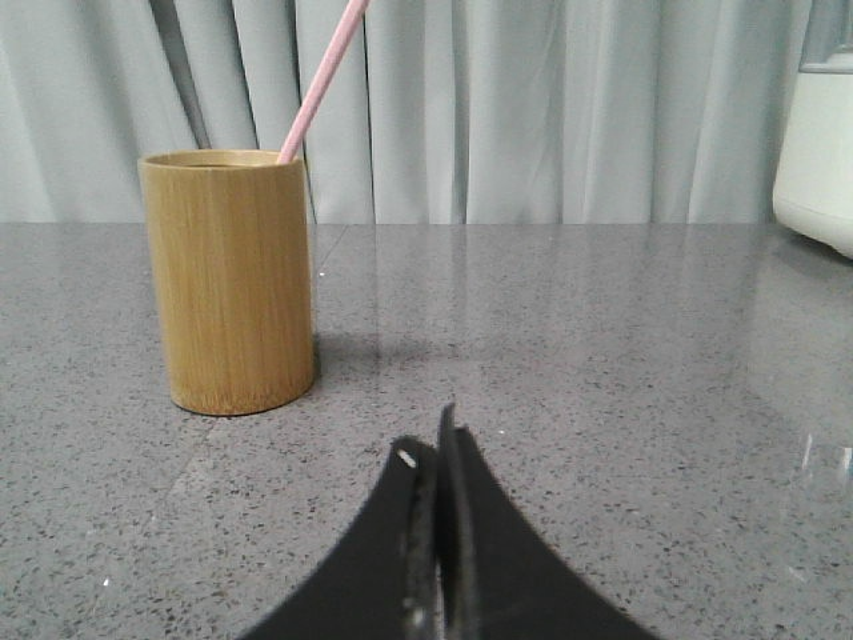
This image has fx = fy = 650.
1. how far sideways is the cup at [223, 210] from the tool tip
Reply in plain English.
The left-right offset of the cup at [223, 210] with respect to the end effector is 9.9 cm left.
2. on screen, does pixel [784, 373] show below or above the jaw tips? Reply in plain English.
Pixel [784, 373] appears above the jaw tips in the shot.
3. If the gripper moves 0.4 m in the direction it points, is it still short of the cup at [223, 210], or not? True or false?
false
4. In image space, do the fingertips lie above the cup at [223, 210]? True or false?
False.
